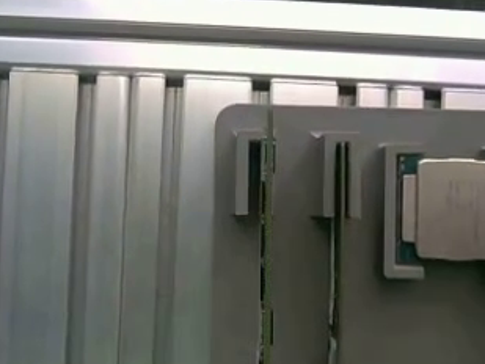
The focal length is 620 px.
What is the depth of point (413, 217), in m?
0.27
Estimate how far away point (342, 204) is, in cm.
24.8
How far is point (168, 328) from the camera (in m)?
0.28
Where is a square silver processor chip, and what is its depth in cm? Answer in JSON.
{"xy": [460, 190], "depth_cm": 26.4}
